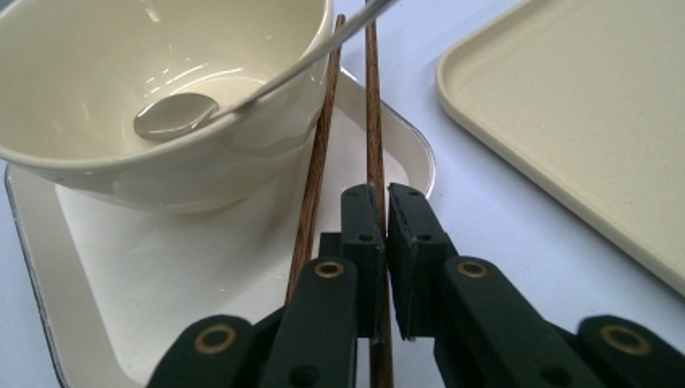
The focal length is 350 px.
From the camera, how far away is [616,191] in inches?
5.57

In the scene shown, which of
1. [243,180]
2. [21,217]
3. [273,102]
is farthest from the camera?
[21,217]

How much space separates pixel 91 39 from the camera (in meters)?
0.146

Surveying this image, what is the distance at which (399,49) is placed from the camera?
202mm

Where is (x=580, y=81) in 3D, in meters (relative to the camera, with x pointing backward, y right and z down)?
(-0.174, 0.119, -0.056)

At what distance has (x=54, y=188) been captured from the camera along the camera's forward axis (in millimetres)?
166

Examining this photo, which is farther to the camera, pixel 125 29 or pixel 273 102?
pixel 125 29

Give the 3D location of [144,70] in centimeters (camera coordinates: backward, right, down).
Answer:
(-16.5, -9.4, -5.9)

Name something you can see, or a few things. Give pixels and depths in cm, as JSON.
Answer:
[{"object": "small white plate", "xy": [146, 267], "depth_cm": 14.2}]

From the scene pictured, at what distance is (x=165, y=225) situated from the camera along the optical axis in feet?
0.497

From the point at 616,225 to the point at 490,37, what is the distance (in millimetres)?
117

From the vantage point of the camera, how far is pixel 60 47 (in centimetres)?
13.9

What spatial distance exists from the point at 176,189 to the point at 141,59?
96 mm

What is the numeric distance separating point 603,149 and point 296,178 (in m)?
0.135

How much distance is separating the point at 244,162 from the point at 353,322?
0.068 meters

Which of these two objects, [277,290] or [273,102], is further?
[277,290]

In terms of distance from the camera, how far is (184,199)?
4.44 inches

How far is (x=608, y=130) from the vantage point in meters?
0.157
